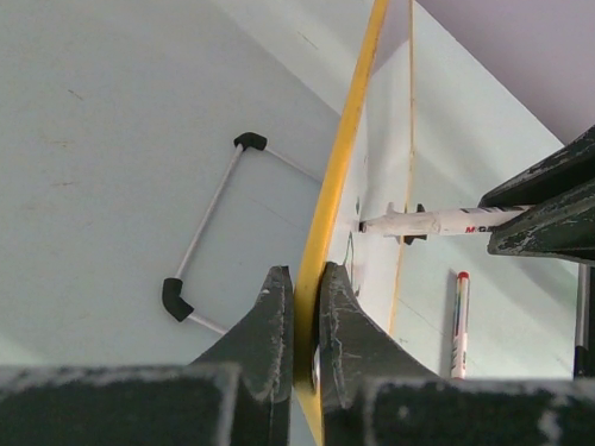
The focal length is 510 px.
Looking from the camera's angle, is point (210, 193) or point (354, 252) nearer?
point (354, 252)

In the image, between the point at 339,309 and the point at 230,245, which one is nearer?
the point at 339,309

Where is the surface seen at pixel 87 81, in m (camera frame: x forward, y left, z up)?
(0.344, 0.140, 0.095)

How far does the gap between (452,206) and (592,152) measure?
31.2 centimetres

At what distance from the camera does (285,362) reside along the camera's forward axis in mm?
84

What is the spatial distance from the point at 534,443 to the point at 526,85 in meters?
0.771

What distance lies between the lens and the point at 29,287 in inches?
10.52

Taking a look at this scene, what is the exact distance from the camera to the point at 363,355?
8.3 cm

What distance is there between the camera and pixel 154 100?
1.189 feet

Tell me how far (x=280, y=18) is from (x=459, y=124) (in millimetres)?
233

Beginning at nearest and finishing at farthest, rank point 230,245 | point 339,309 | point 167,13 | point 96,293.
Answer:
1. point 339,309
2. point 96,293
3. point 230,245
4. point 167,13

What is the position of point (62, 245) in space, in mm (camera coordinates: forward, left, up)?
(286, 129, -12)

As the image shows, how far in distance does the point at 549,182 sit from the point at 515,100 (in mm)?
560

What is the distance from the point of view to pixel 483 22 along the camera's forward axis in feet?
2.211

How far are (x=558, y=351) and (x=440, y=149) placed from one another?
0.225 metres

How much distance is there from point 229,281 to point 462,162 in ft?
1.039

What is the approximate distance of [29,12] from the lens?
0.345 metres

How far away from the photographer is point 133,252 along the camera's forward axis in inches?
11.96

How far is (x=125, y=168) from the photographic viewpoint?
32.7cm

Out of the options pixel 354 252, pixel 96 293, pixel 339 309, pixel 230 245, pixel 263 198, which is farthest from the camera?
pixel 263 198

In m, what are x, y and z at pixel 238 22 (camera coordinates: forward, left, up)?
(0.449, 0.052, 0.177)

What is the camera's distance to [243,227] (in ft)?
1.152
